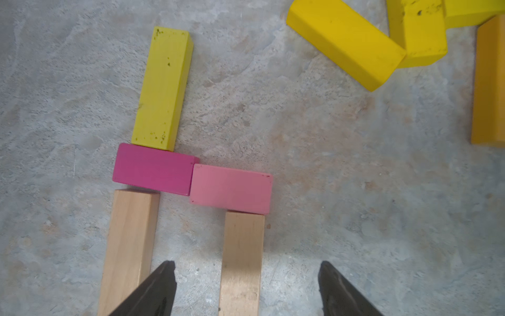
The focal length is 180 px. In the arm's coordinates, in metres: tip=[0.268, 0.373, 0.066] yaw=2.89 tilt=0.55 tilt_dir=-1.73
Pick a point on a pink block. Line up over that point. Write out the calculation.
Pink block: pixel (230, 188)
Where the gripper would land: (248, 244)
Gap right in the image ≈ -0.014 m
Gap up in the image ≈ 0.038 m
Image right, in the arm's axes = (cos(yaw), sin(yaw)) = (cos(2.89), sin(2.89)) = (-0.969, 0.249)
Image up, in the arm's axes = (-sin(yaw), cos(yaw)) = (-0.249, -0.969)
Move = gap right × image right + gap up × image up = -0.014 × (-0.969, 0.249) + 0.038 × (-0.249, -0.969) = (0.004, -0.040) m
Target = tip + move = (0.268, 0.373) + (0.004, -0.040) = (0.272, 0.333) m
Distance to move = √(0.004² + (-0.040)²) = 0.040 m
Lined up to begin with (within 0.02 m)? 0.040 ≥ 0.02, so no
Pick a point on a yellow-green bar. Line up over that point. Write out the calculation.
Yellow-green bar: pixel (163, 87)
Where the gripper would land: (248, 244)
Gap right in the image ≈ -0.069 m
Gap up in the image ≈ 0.112 m
Image right, in the arm's axes = (cos(yaw), sin(yaw)) = (cos(2.89), sin(2.89)) = (-0.969, 0.249)
Image up, in the arm's axes = (-sin(yaw), cos(yaw)) = (-0.249, -0.969)
Move = gap right × image right + gap up × image up = -0.069 × (-0.969, 0.249) + 0.112 × (-0.249, -0.969) = (0.039, -0.126) m
Target = tip + move = (0.268, 0.373) + (0.039, -0.126) = (0.307, 0.247) m
Distance to move = √(0.039² + (-0.126)²) = 0.132 m
Lined up to begin with (within 0.02 m)? 0.132 ≥ 0.02, so no
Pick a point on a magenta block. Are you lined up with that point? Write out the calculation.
Magenta block: pixel (153, 169)
Where the gripper would land: (248, 244)
Gap right in the image ≈ -0.075 m
Gap up in the image ≈ 0.052 m
Image right, in the arm's axes = (cos(yaw), sin(yaw)) = (cos(2.89), sin(2.89)) = (-0.969, 0.249)
Image up, in the arm's axes = (-sin(yaw), cos(yaw)) = (-0.249, -0.969)
Move = gap right × image right + gap up × image up = -0.075 × (-0.969, 0.249) + 0.052 × (-0.249, -0.969) = (0.060, -0.069) m
Target = tip + move = (0.268, 0.373) + (0.060, -0.069) = (0.328, 0.304) m
Distance to move = √(0.060² + (-0.069)²) = 0.091 m
Lined up (within 0.02 m)? 0.091 ≥ 0.02, so no
